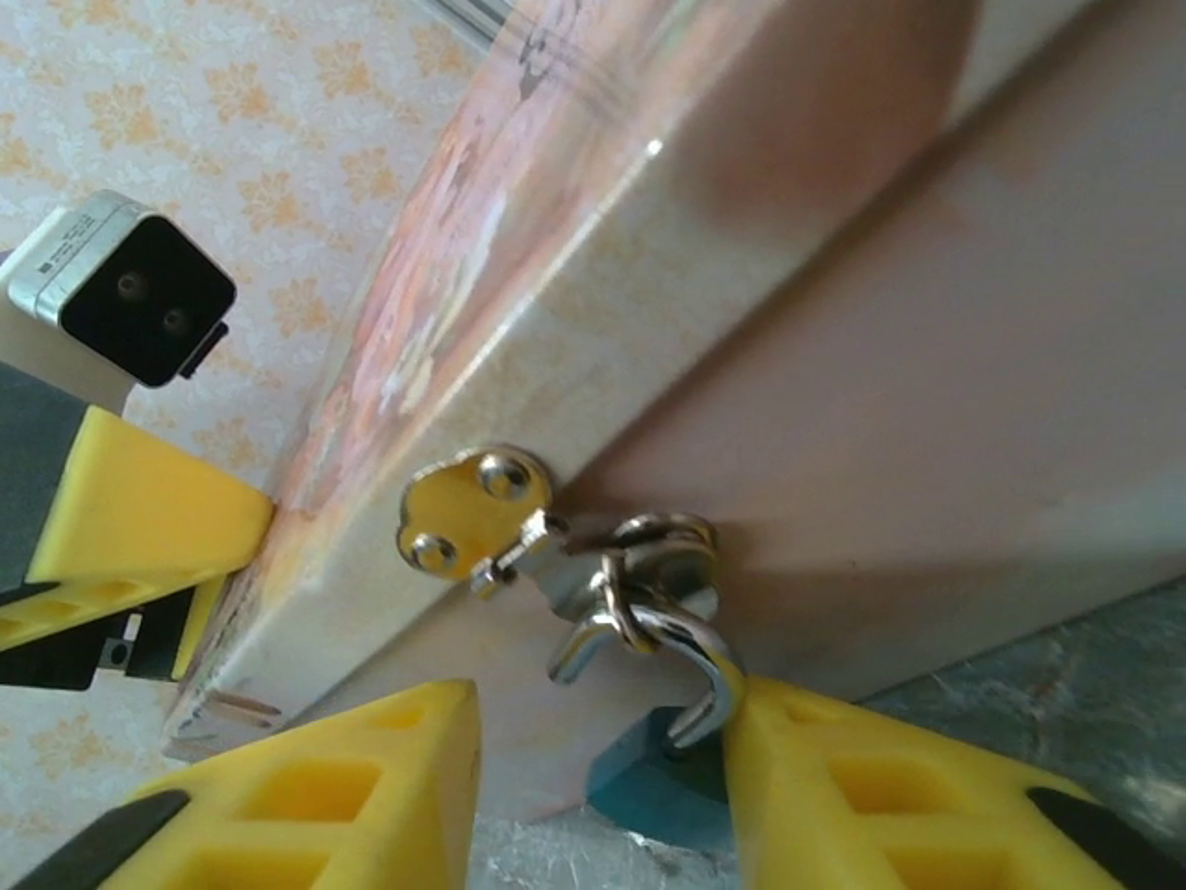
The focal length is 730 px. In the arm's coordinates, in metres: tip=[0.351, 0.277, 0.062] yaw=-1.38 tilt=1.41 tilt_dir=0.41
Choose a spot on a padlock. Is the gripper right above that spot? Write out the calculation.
Padlock: pixel (660, 792)
Going straight down, the gripper lands at: (669, 736)
Error right in the image ≈ -0.010 m
Error up in the image ≈ -0.003 m
Image right, in the arm's axes = (cos(yaw), sin(yaw)) = (cos(-1.38), sin(-1.38)) = (0.190, -0.982)
Image up, in the arm's axes = (-sin(yaw), cos(yaw)) = (0.982, 0.190)
Move = error right * image right + error up * image up = -0.010 * (0.190, -0.982) + (-0.003) * (0.982, 0.190) = (-0.005, 0.009) m
New position = tip + move = (0.351, 0.277) + (-0.005, 0.009) = (0.346, 0.286) m
Distance to move = sqrt((-0.005)^2 + 0.009^2) = 0.010 m
Lined up (within 0.02 m)? 0.010 < 0.02, so yes
